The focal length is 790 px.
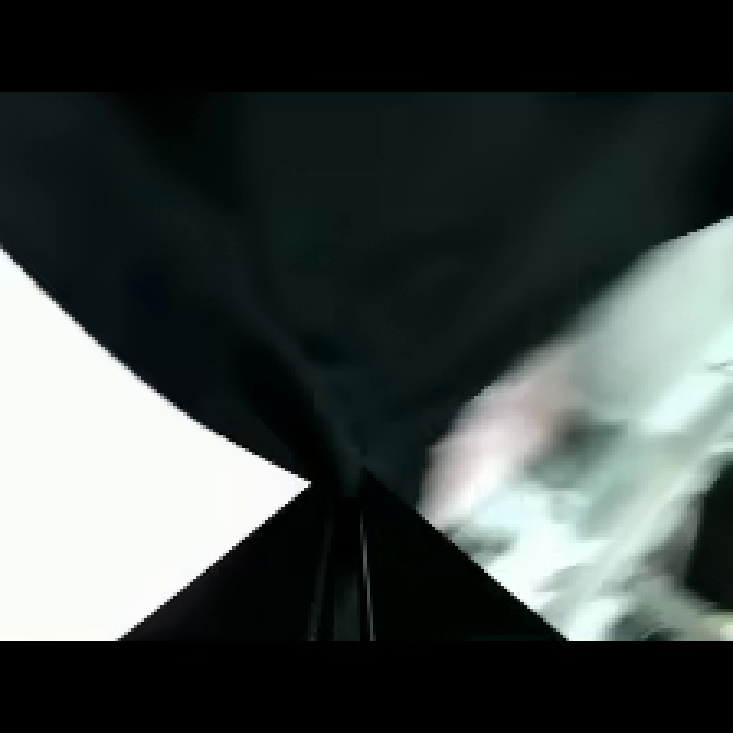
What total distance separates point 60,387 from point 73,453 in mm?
21

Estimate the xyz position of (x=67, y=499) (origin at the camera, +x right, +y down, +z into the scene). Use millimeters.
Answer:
(-77, 34, 221)

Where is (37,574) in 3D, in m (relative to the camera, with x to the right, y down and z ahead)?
(-0.085, 0.054, 0.219)

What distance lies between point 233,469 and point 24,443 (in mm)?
77

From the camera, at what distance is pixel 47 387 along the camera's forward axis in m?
0.205

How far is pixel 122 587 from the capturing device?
24.0 centimetres

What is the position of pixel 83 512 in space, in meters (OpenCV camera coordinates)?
(-0.074, 0.038, 0.226)

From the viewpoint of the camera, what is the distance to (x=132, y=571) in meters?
0.241

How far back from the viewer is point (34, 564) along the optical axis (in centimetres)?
21.7

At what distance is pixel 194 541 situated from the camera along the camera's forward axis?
0.846ft

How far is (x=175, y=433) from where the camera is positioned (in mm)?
243

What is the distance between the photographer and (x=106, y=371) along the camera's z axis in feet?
0.715

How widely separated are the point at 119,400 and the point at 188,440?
0.099ft

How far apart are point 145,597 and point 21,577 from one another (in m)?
0.044

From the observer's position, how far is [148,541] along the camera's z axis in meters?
0.244

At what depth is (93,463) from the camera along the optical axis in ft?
0.736

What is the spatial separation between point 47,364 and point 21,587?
0.063 m
